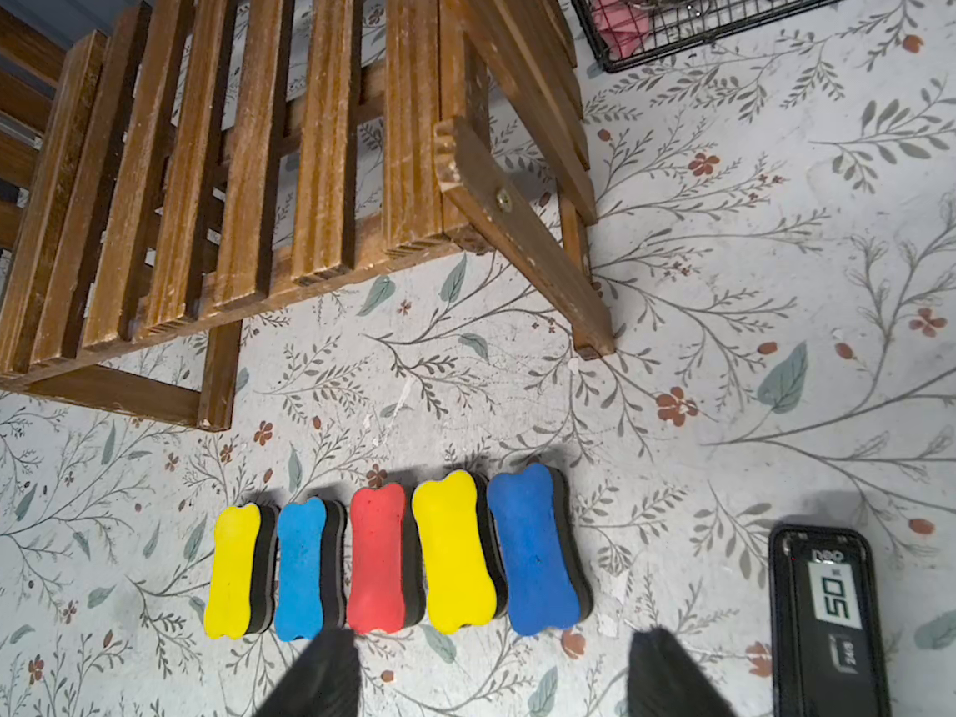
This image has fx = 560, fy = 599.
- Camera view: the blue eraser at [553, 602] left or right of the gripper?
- Right.
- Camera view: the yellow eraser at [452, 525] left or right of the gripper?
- Left.
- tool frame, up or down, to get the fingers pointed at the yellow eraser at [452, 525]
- Down.
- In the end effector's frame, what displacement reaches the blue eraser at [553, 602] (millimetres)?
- 24 mm to the right, 128 mm down and 117 mm forward.
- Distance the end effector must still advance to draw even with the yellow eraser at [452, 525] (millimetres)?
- 158 mm.
